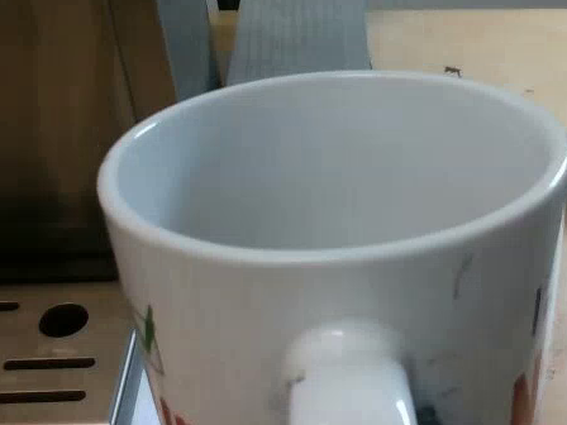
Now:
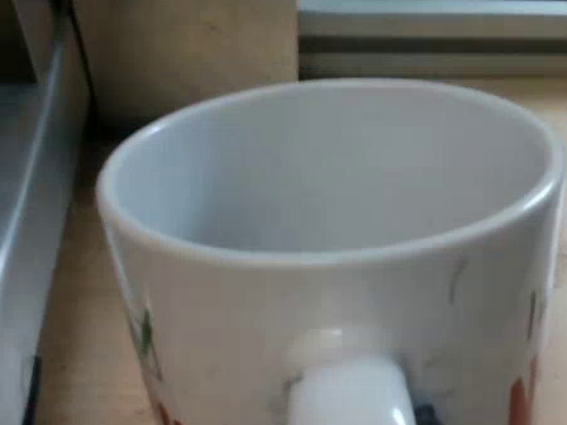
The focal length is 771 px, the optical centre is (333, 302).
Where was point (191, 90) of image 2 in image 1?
hidden
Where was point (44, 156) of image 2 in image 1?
hidden
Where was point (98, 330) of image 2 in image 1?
hidden
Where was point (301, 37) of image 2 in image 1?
hidden
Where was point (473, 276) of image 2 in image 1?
moved
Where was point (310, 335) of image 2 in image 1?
moved
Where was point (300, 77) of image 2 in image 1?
hidden
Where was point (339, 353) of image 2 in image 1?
moved
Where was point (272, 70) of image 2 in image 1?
hidden
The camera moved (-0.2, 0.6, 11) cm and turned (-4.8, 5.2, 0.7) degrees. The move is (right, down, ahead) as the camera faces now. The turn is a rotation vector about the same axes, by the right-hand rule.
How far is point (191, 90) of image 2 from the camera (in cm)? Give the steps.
Match in image 1: hidden, so can't triangulate
Depth by eye ≈ 29.8 cm
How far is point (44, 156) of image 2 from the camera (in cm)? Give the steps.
Match in image 1: hidden, so can't triangulate
Depth by eye ≈ 23.0 cm
